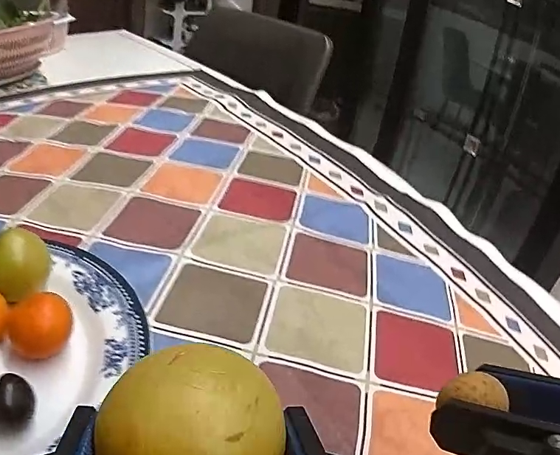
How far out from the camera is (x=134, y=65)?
2.613 feet

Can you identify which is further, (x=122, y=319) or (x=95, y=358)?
(x=122, y=319)

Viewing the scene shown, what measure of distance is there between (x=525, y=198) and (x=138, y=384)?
4.557 ft

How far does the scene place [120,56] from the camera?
33.61 inches

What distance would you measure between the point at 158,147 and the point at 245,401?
1.441ft

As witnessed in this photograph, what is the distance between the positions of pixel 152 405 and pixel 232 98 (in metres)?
0.63

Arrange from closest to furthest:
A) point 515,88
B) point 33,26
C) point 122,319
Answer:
point 122,319 → point 33,26 → point 515,88

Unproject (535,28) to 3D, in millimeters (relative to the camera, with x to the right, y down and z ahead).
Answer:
(745, -584, 1056)

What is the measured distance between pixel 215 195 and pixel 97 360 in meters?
0.22

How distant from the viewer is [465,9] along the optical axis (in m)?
1.23

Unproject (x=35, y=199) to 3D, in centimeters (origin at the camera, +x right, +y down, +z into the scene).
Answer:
(-22.0, -3.2, 37.3)

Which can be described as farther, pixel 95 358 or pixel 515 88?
pixel 515 88

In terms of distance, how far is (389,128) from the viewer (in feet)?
5.16

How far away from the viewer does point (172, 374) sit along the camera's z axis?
96 mm

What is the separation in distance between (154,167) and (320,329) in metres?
0.25

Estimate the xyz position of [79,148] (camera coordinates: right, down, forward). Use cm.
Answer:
(-21.9, -9.4, 46.8)

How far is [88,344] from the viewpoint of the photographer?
0.813 feet

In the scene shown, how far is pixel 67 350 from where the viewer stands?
241 millimetres

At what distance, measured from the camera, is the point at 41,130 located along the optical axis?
0.50m

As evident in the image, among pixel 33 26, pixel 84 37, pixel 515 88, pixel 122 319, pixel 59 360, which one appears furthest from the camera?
pixel 515 88

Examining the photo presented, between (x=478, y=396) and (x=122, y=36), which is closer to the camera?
(x=478, y=396)

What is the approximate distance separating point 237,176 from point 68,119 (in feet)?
0.82

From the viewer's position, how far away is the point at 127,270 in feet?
1.03
